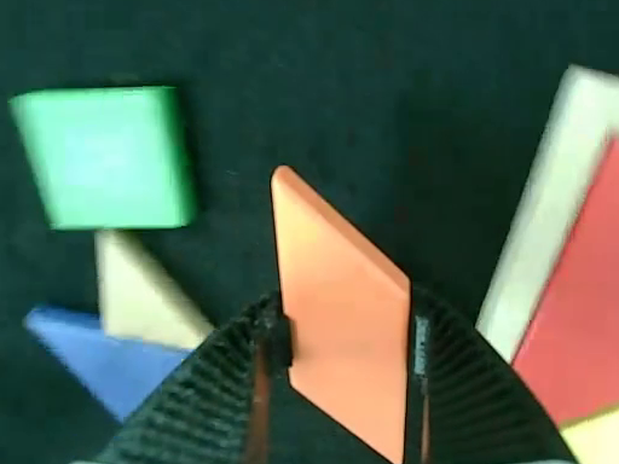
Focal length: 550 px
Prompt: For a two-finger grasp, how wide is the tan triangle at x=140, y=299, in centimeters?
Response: 3.7 centimeters

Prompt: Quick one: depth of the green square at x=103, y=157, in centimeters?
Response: 14.7 centimeters

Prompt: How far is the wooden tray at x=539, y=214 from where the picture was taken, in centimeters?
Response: 14.4 centimeters

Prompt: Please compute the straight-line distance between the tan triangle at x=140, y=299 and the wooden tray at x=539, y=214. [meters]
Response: 0.118 meters

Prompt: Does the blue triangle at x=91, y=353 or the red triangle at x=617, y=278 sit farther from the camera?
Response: the blue triangle

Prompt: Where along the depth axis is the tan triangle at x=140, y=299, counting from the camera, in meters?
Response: 0.166 meters

